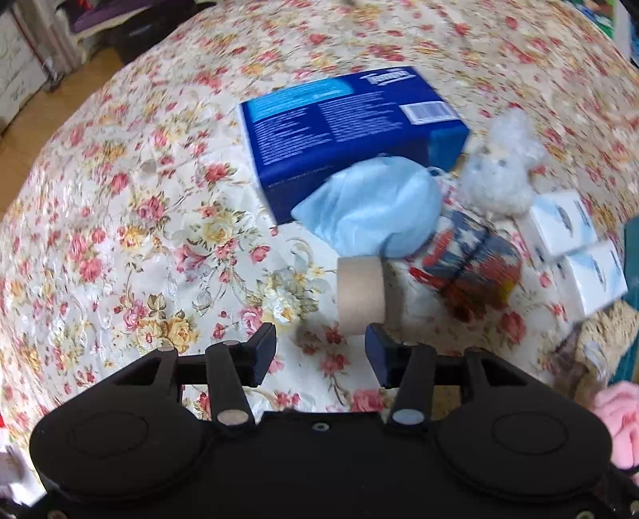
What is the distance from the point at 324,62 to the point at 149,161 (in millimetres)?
228

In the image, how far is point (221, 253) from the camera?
0.216 metres

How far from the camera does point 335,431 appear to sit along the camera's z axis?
5.8 cm

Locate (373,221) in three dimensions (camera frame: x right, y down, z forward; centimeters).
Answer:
(2.9, -2.2, 16.9)

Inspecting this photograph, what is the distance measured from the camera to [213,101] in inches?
10.76

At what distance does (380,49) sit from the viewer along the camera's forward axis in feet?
1.028

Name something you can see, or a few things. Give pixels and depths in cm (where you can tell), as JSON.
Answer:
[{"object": "blue face mask", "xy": [371, 211], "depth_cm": 17.1}, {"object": "beige tape roll", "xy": [361, 294]}, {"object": "patterned pouch", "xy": [471, 272], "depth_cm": 15.6}, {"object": "white plush toy", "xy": [499, 179], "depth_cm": 17.6}, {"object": "blue tissue box", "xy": [343, 127], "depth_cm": 18.0}]

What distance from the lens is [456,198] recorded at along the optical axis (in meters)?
0.220

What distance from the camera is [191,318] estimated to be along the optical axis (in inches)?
7.79

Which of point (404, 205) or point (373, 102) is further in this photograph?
point (373, 102)

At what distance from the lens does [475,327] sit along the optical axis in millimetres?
184

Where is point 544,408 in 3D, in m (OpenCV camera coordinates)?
(0.054, 0.036, 0.050)

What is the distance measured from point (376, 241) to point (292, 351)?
0.089 metres

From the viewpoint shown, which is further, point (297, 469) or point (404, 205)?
point (404, 205)

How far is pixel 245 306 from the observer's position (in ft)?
0.656

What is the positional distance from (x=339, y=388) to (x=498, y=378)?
11.9cm

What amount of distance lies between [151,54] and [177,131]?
0.898ft

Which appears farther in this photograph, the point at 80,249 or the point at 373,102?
the point at 80,249
